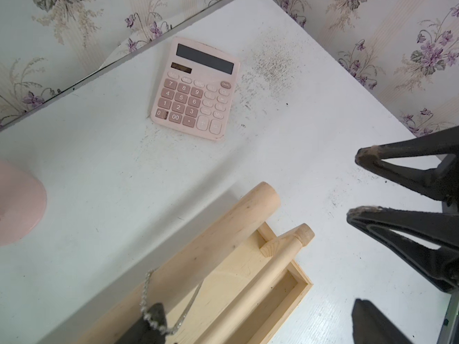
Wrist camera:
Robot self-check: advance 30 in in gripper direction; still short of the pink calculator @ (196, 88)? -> no
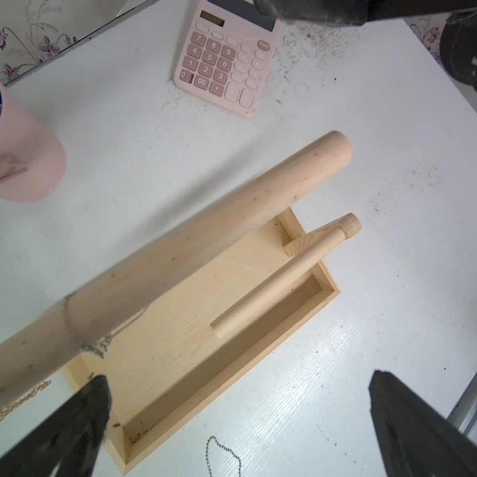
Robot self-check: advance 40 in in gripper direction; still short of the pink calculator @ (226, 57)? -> no
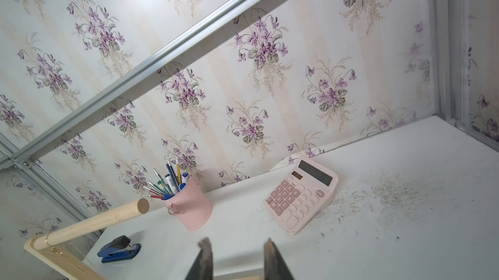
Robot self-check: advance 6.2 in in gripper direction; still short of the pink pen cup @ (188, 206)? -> yes
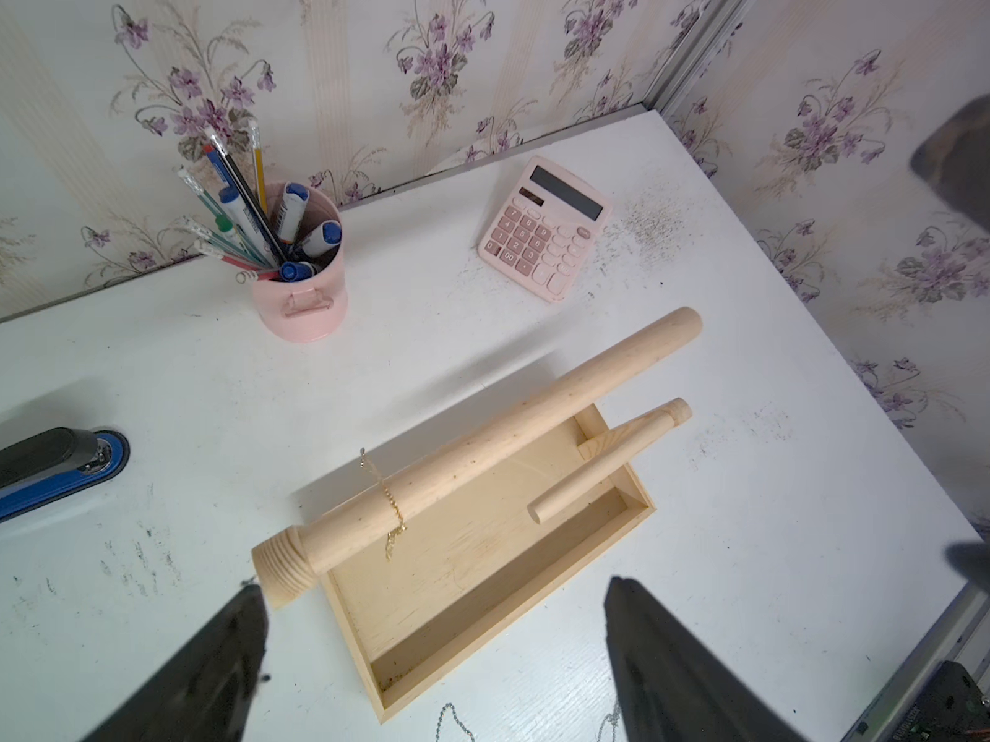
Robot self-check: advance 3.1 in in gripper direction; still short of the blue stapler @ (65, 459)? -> yes
